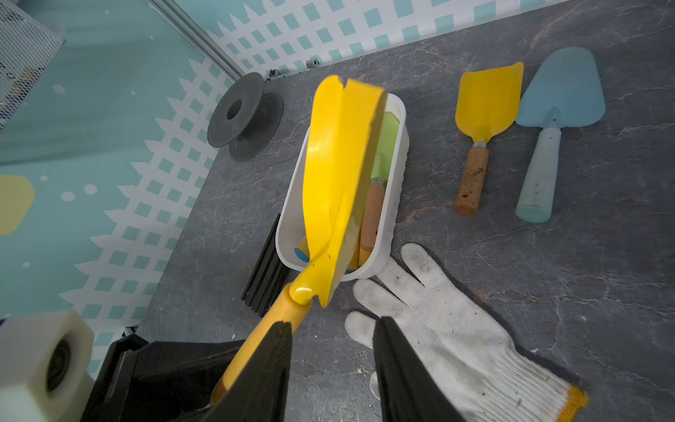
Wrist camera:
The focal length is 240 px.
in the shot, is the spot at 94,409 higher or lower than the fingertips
Lower.
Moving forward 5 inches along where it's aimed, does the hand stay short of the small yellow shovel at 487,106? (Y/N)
Y.
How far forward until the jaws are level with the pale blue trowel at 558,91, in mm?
About 228 millimeters.
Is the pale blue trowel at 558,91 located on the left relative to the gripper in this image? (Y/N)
N.
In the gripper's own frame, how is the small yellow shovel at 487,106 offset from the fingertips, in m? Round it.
0.20 meters right / 0.06 meters up / 0.26 meters forward.
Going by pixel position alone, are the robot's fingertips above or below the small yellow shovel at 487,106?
Below.
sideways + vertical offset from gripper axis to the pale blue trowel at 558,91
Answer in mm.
251 millimeters right / 75 millimeters up.
